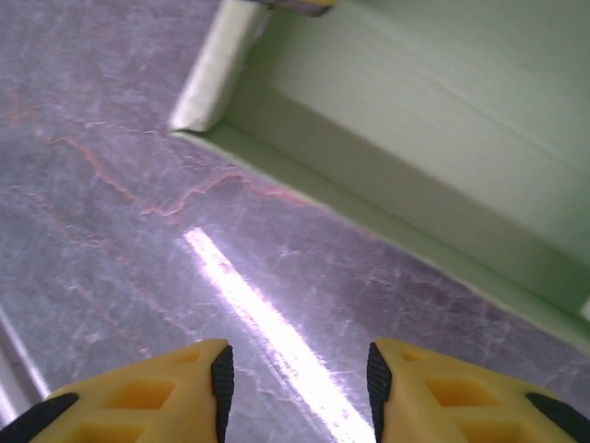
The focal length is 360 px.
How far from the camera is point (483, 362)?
0.134 metres

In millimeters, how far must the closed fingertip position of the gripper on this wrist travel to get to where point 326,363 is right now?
66

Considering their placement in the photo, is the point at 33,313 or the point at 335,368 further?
the point at 33,313

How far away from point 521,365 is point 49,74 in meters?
0.291

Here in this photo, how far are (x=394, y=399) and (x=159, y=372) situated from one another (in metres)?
0.047

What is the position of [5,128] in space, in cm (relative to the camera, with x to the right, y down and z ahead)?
(-19.0, -5.8, 23.2)

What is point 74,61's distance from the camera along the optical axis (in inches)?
8.50

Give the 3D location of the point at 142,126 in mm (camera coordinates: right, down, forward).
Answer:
(-85, -50, 195)

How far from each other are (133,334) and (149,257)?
0.133ft

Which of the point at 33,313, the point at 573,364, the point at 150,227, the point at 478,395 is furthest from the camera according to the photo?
the point at 33,313

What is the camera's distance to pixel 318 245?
158 mm

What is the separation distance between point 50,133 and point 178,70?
0.096 meters

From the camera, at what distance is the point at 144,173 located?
0.192 metres

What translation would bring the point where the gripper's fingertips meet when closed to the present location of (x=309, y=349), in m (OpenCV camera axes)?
(0.004, 0.021, 0.062)

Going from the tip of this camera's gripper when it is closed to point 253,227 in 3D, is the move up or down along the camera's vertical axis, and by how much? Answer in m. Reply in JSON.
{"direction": "up", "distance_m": 0.031}

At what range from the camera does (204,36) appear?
0.612 feet

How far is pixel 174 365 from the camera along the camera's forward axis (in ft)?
0.242

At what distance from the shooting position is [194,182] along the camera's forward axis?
0.181 m

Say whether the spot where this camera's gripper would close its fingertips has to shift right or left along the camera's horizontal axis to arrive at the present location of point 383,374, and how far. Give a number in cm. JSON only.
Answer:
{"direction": "right", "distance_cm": 1.8}

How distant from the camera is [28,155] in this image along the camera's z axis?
0.223 m

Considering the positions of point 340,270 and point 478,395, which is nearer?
point 478,395

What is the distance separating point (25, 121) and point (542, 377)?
30.2 cm

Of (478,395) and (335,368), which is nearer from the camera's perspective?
(478,395)

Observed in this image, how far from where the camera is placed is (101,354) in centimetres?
19.1

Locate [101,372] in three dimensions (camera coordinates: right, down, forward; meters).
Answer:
(-0.105, 0.082, 0.191)

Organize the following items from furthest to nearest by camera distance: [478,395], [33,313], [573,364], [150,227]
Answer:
[33,313] > [150,227] > [573,364] > [478,395]
